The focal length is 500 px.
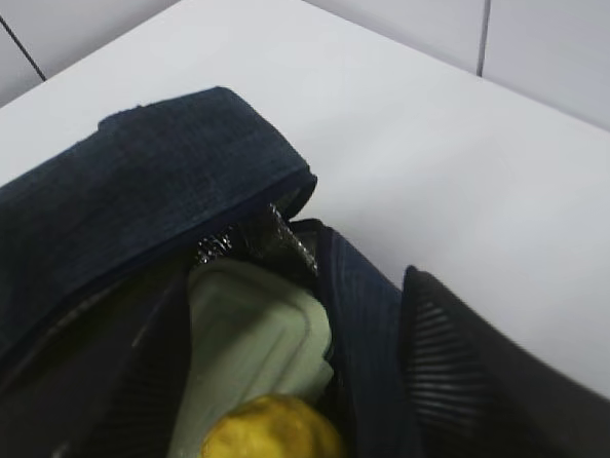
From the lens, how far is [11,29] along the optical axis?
0.596 m

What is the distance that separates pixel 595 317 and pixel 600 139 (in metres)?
0.154

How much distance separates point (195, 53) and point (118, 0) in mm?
150

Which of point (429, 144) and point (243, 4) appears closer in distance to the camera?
point (429, 144)

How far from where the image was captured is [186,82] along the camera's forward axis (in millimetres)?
571

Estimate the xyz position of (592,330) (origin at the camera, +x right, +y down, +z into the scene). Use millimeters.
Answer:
(172, 60, 311)

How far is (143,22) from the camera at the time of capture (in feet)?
2.265

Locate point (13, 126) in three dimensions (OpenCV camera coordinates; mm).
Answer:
(-347, -122, 596)

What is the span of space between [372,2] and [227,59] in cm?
17.5

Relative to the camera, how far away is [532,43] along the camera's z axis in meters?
0.405

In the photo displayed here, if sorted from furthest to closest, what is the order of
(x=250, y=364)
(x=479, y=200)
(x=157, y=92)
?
(x=157, y=92)
(x=479, y=200)
(x=250, y=364)

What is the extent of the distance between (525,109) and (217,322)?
1.026 ft

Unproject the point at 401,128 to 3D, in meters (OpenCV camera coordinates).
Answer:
(0.086, -0.090, 0.448)

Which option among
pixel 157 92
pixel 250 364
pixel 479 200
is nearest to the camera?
pixel 250 364

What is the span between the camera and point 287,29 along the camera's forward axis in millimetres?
589

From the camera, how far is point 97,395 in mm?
75

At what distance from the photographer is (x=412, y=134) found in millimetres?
441

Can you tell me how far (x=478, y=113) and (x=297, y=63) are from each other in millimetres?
208

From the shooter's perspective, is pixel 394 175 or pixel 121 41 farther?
pixel 121 41

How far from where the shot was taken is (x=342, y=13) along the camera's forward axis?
0.588 m

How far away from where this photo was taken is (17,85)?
64.0 cm

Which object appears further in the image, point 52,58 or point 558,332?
point 52,58

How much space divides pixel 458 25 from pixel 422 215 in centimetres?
19.4
